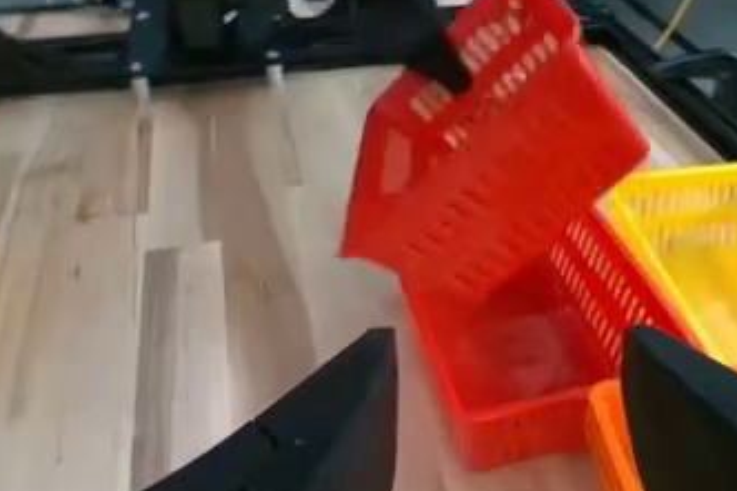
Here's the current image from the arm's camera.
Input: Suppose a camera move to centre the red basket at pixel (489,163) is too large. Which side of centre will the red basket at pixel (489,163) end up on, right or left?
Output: left
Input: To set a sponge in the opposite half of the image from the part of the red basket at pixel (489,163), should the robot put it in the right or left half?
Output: left
